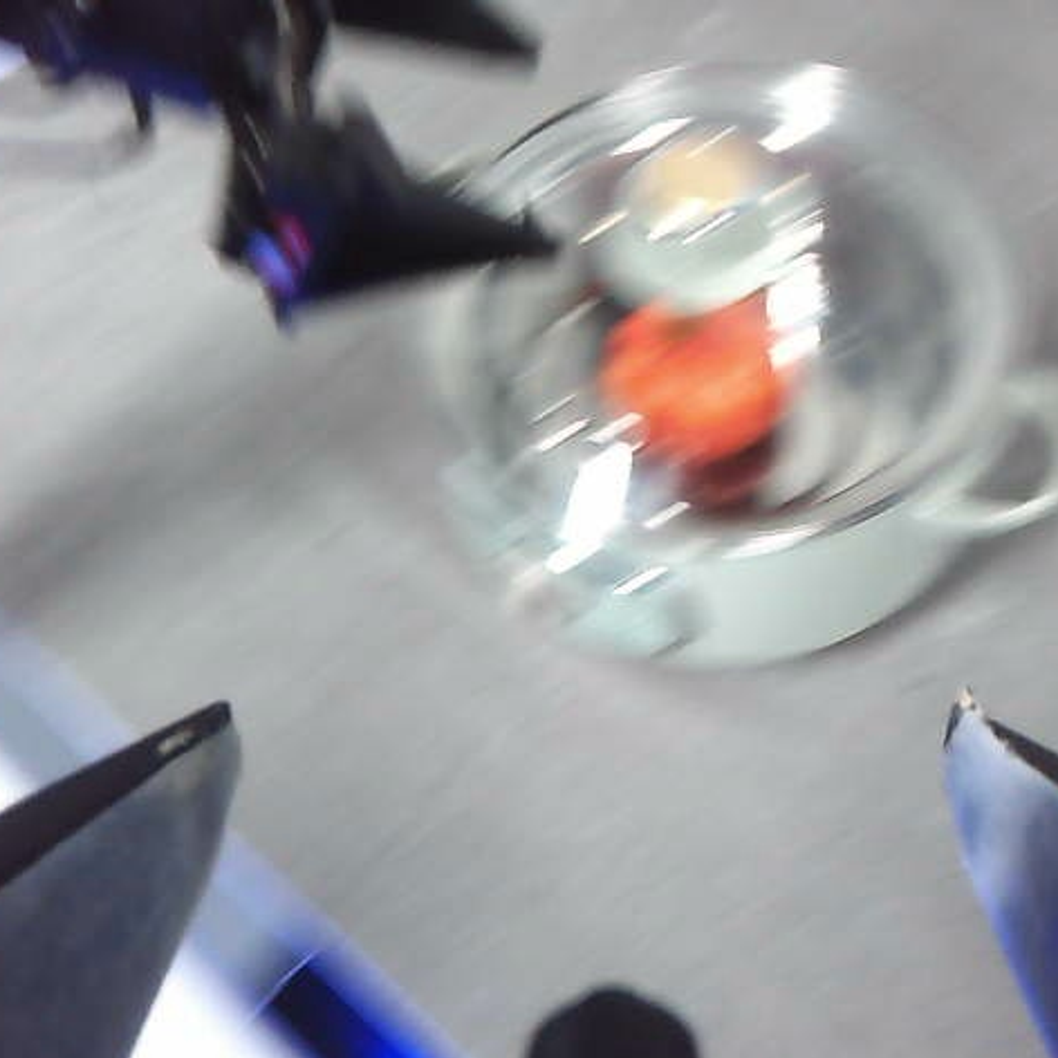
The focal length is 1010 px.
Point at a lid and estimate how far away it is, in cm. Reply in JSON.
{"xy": [765, 335], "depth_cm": 43.2}
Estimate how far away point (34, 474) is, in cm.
58.0
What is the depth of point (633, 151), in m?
0.444
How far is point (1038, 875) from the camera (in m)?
0.109
